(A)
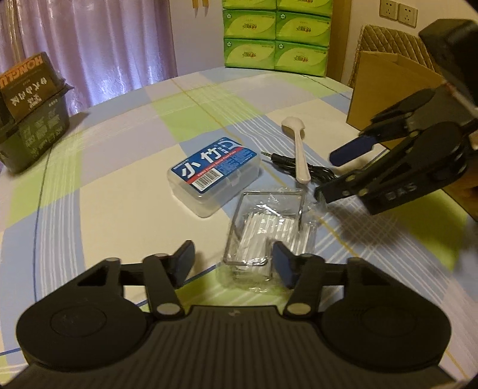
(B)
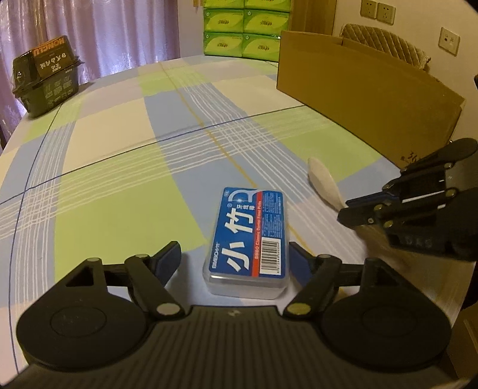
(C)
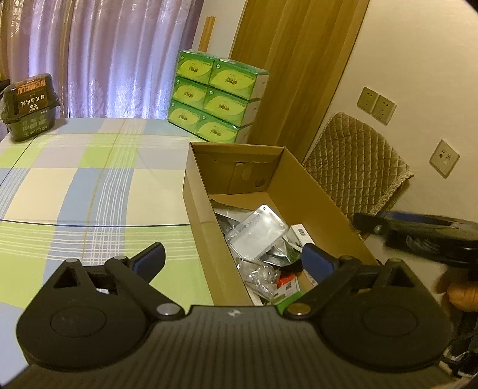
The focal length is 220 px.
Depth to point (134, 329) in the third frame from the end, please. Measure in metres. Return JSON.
{"value_m": 0.048}
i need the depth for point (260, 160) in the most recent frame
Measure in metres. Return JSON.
{"value_m": 0.471}
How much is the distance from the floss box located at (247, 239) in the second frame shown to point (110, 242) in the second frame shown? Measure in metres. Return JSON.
{"value_m": 0.126}
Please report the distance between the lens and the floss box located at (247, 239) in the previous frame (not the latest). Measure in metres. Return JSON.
{"value_m": 0.141}
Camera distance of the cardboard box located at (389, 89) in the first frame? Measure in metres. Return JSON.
{"value_m": 0.234}
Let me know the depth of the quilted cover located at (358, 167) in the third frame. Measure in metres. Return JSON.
{"value_m": 0.704}
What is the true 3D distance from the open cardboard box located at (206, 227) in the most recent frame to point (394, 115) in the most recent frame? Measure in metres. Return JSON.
{"value_m": 0.741}
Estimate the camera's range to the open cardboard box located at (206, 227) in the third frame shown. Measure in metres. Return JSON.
{"value_m": 0.300}
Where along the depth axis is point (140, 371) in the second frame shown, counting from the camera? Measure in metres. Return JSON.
{"value_m": 0.035}
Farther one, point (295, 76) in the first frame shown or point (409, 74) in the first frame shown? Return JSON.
{"value": "point (295, 76) in the first frame shown"}
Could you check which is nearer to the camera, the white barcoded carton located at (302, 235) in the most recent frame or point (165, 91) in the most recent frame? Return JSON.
{"value": "white barcoded carton located at (302, 235) in the most recent frame"}
